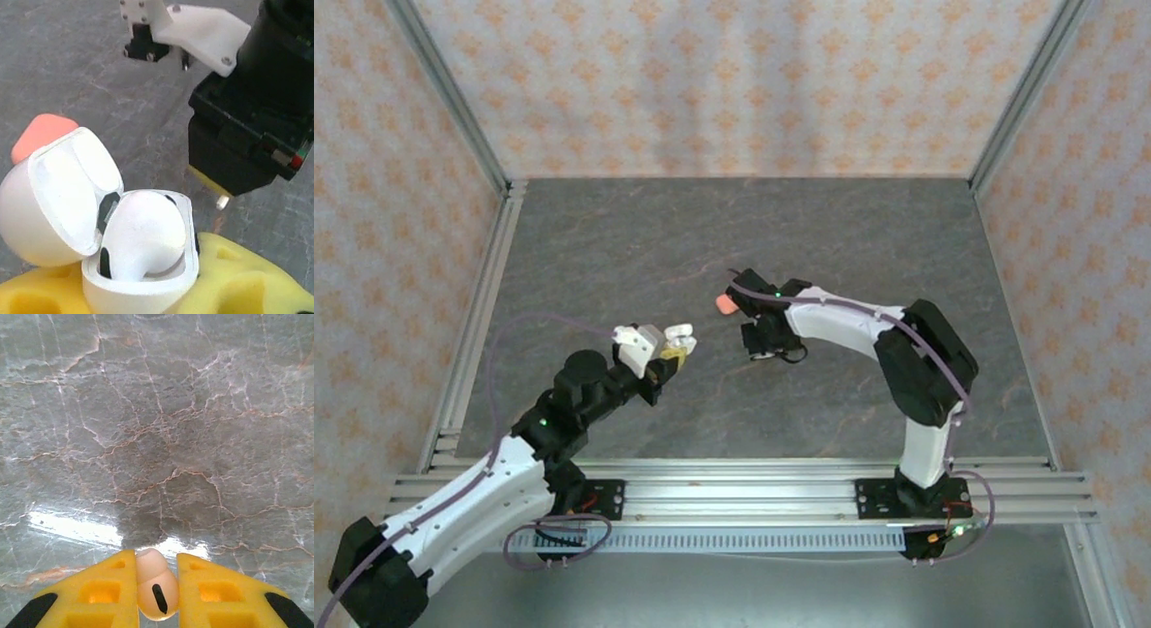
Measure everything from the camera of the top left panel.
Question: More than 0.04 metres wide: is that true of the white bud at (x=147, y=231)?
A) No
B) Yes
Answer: A

